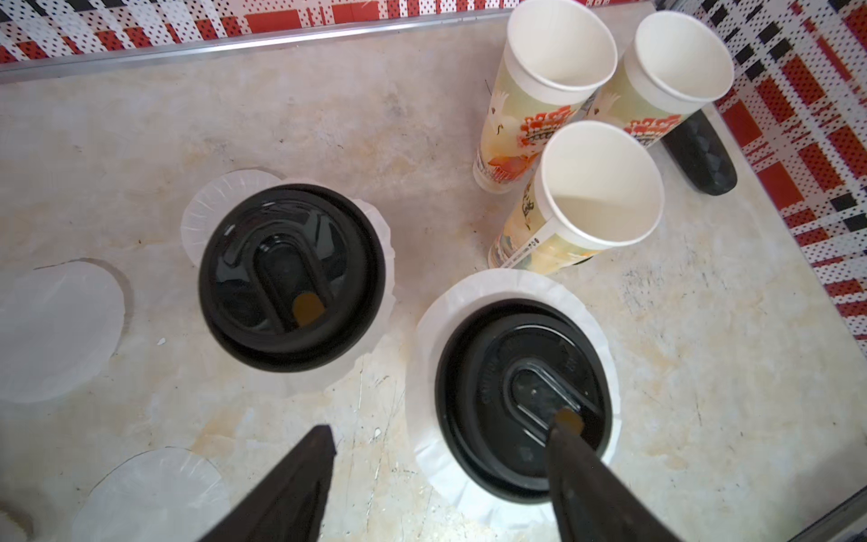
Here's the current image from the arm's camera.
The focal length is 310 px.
Q: Would it be a mistake to describe the black lid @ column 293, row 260 as being to the right of the cup in this photo?
A: Yes.
Q: If the image were mirrored left-to-right, which side would the black lid be on relative to the cup, left or right?
A: Right.
Q: To focus on the black lid instead of the cup, should a photographer set the lens farther or nearer?
A: Nearer.
